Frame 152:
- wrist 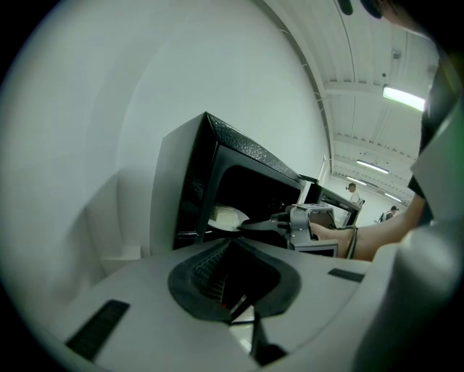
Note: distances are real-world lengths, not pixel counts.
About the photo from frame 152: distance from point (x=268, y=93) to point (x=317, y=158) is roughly 2.114 m
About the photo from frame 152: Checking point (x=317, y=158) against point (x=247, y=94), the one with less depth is point (x=247, y=94).
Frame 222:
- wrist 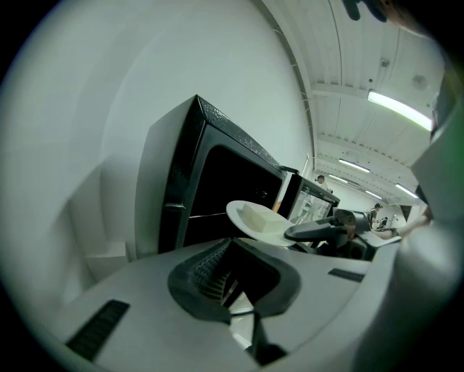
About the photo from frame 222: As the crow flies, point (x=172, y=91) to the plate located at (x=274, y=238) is 0.649 m.
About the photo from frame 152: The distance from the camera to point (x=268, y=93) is 0.684 m.
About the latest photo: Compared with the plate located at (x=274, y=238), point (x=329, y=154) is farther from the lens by 2.786 m.
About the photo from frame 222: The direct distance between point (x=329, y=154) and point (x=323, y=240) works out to 4.391 m.
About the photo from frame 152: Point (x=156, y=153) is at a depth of 0.419 m.
